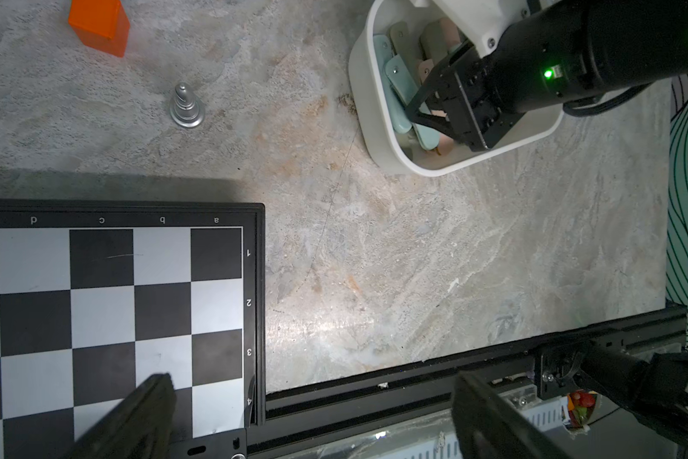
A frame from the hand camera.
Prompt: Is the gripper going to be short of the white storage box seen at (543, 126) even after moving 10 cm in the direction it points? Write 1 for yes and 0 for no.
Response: 1

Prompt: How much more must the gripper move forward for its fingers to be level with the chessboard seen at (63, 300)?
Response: 9.3 cm

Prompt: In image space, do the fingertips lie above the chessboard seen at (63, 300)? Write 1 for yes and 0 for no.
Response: 0

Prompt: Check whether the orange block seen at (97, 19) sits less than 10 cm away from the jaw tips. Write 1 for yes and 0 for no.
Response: 0

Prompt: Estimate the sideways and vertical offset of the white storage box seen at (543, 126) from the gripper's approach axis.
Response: 26.2 cm right, then 3.5 cm up

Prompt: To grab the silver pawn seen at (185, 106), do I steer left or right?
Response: left

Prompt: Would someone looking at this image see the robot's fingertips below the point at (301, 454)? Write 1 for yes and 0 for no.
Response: 0

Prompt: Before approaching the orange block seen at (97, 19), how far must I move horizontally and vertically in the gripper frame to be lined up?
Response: 15.4 cm left, then 11.8 cm up

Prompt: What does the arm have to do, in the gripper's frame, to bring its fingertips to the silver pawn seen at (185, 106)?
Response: 9.7 cm left, then 6.4 cm up, then 17.6 cm forward

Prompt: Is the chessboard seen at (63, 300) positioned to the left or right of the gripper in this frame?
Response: left

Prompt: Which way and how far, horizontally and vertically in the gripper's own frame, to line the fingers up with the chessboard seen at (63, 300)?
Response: 17.0 cm left, then 4.5 cm down

